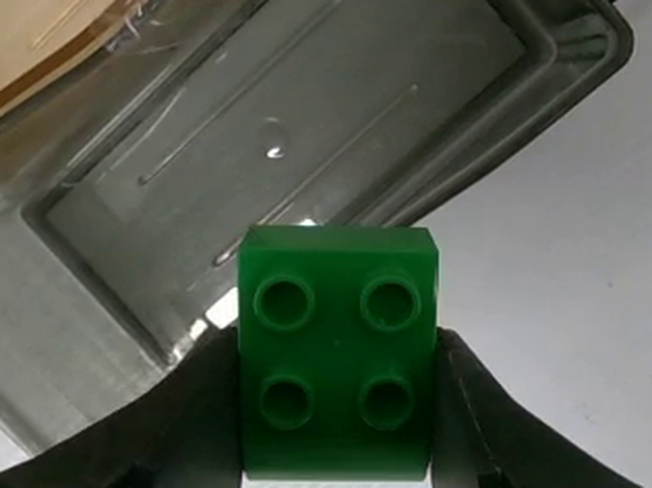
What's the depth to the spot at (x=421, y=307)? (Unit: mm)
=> 128 millimeters from the camera.
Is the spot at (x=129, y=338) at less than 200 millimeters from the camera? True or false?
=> false
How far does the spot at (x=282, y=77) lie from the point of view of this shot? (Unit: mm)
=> I'd say 232 millimeters.
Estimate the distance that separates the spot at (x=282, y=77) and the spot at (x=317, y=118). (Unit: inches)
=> It's about 0.6 inches.
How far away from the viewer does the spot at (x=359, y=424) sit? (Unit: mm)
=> It's about 133 millimeters away.
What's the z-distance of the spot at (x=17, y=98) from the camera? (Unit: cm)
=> It's 18.7 centimeters away.
